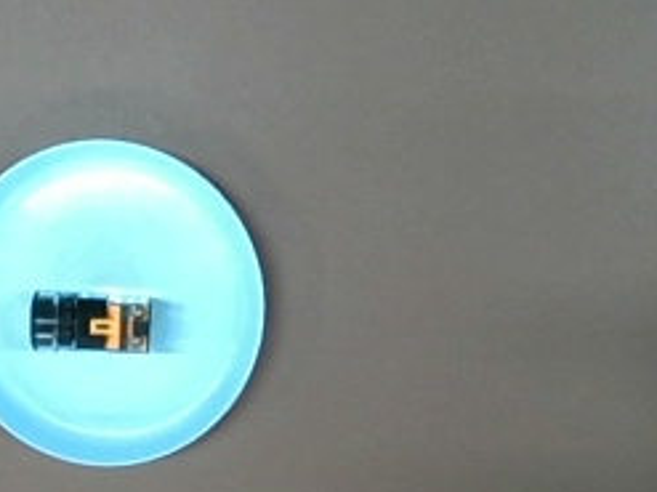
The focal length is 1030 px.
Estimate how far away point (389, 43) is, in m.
0.557
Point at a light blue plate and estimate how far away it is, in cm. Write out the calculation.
Position in the image: (89, 214)
Edge pixels: (105, 142), (105, 464)
Size in the image = 464 - 142 = 322 px
Real size: about 18.3 cm
Depth = focal length * real size / size in the image = 1030 * 18.3 / 322 = 58.5 cm
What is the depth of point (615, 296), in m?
0.568
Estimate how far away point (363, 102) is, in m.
0.564
